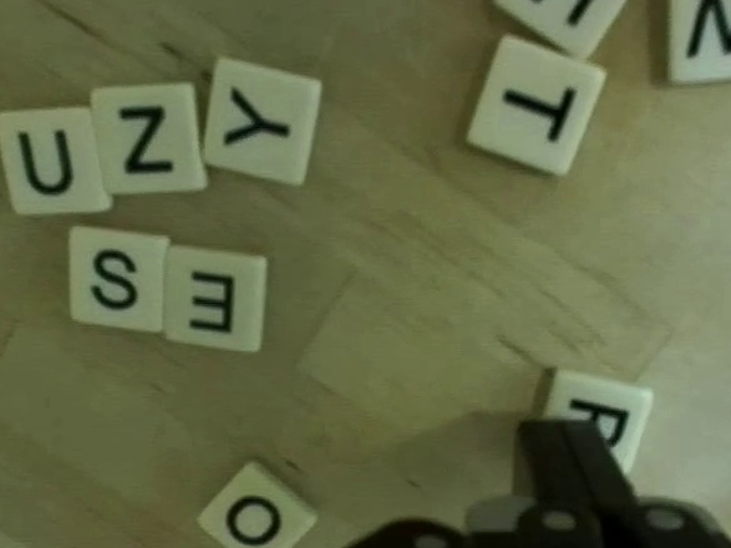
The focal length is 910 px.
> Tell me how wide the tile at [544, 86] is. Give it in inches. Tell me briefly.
Around 0.7 inches across.
